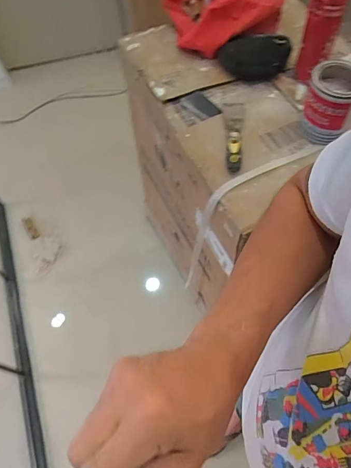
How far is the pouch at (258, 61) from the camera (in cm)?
92.1
